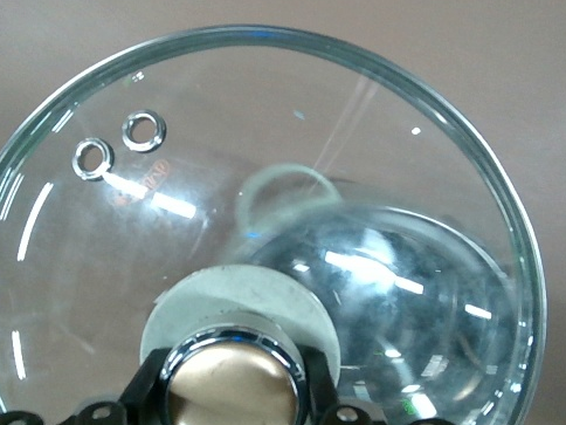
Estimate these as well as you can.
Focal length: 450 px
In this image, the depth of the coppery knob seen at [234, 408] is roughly 13 cm.
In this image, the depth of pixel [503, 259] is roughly 19 cm.
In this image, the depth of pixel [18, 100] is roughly 41 cm.
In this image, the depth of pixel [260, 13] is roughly 41 cm.
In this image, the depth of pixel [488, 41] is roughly 42 cm.
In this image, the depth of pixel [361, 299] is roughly 20 cm.
